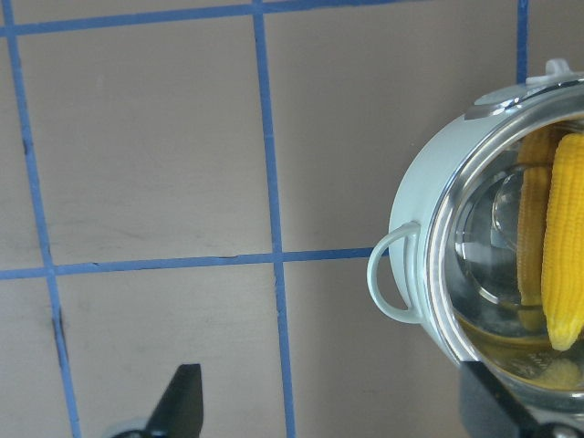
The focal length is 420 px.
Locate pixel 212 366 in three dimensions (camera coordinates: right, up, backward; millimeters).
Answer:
(-89, -157, -447)

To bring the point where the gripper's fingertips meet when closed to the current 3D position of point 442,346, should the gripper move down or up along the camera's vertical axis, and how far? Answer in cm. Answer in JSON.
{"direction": "down", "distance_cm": 3.6}

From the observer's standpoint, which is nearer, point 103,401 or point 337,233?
point 337,233

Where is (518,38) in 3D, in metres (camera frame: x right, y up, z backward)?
(0.204, 0.165, -0.385)

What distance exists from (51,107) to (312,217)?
0.28 meters

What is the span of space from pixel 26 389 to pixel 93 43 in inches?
14.68

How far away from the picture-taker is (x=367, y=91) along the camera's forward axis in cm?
39.8

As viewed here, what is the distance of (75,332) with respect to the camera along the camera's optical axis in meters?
0.45

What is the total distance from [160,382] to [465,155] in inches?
14.95

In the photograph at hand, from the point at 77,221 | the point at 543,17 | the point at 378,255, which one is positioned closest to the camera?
the point at 378,255

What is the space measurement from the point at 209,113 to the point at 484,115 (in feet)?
0.80

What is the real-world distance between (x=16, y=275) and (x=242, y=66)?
1.042 ft

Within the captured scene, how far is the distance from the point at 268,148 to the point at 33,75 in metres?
0.24

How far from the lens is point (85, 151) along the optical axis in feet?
1.37

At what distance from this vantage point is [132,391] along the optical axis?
0.46 metres

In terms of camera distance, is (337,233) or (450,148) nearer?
(450,148)

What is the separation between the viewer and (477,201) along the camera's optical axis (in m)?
0.38

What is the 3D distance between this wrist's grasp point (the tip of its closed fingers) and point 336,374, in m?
0.30

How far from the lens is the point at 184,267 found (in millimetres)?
431

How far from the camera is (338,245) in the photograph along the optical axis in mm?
422

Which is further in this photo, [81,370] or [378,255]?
[81,370]

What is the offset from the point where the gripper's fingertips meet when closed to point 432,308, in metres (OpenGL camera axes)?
(0.083, -0.005, -0.134)

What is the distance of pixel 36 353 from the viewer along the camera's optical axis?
452 millimetres

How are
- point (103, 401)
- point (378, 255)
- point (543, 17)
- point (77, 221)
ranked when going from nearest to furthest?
1. point (378, 255)
2. point (543, 17)
3. point (77, 221)
4. point (103, 401)

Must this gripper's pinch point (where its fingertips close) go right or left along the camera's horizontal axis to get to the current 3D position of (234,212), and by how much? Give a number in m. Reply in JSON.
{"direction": "left", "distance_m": 0.074}

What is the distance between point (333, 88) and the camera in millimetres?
398

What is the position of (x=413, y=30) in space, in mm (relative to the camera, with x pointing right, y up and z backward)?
(108, 173, -387)
